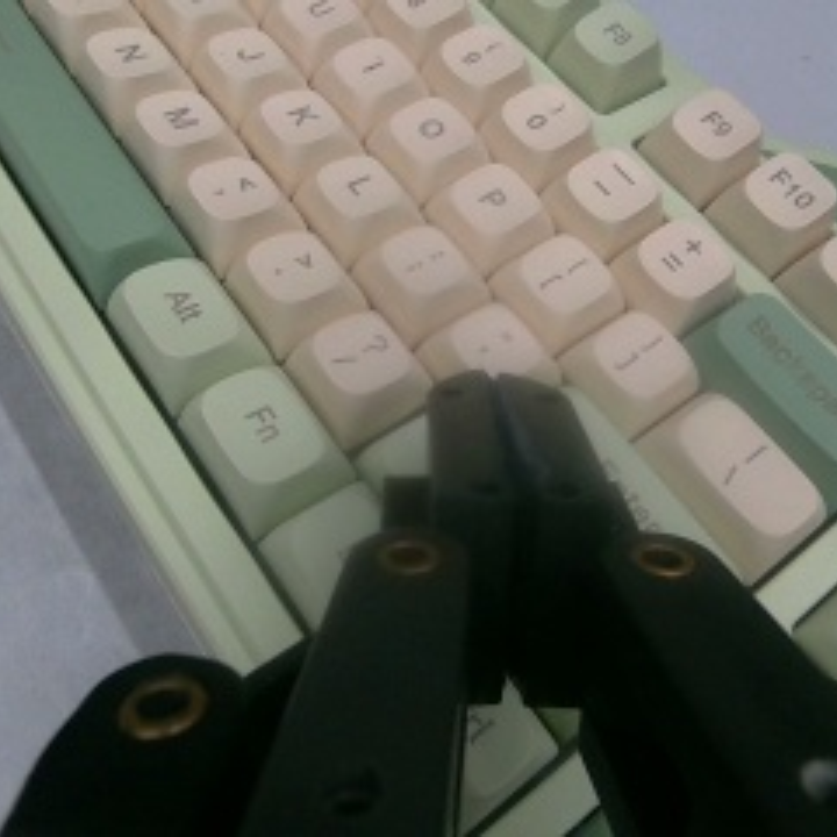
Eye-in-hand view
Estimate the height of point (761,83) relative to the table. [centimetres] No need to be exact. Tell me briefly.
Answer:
Relative to the table, the height of point (761,83) is 0 cm.
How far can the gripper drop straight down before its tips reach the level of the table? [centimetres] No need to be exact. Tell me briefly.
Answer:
The fingertips are 3 cm off the table.
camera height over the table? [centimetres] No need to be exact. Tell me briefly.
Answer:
The lens's height over the table is 13 cm.
